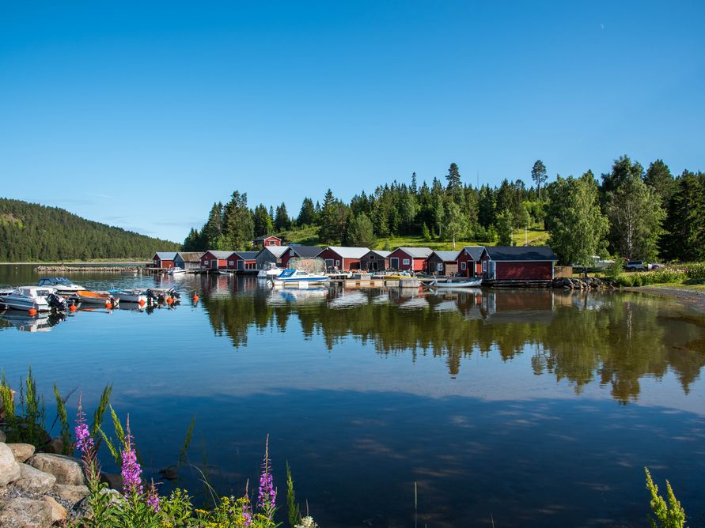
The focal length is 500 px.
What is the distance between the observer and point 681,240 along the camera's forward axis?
60.9 metres

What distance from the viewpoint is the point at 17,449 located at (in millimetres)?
8252

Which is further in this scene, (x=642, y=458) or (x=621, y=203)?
(x=621, y=203)

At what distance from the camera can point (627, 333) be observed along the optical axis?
972 inches

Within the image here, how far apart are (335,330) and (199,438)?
51.0 feet

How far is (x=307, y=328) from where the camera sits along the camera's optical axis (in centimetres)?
2714

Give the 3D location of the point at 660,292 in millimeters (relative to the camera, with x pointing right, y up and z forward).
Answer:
(28316, -2601, 46873)

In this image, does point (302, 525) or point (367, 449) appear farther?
point (367, 449)

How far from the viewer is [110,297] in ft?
133

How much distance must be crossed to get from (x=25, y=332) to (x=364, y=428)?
75.1 feet

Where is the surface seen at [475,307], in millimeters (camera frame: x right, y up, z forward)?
(9324, -3295, 38552)

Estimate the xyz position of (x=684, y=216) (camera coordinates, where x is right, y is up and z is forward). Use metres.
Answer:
(39.41, 5.67, 60.61)

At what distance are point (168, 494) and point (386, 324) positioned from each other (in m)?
20.8

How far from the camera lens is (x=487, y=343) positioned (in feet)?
74.3

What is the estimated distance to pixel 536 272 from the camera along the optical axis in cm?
5871

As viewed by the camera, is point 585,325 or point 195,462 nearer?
point 195,462

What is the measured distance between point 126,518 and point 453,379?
12.2m

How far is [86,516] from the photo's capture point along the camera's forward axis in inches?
242

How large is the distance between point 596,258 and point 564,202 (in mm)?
8374

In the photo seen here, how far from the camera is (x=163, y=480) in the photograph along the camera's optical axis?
9073 mm

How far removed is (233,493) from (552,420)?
7.68m

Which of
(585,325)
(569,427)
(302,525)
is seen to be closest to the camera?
(302,525)

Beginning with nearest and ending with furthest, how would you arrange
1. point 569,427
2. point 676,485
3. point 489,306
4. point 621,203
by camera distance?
1. point 676,485
2. point 569,427
3. point 489,306
4. point 621,203
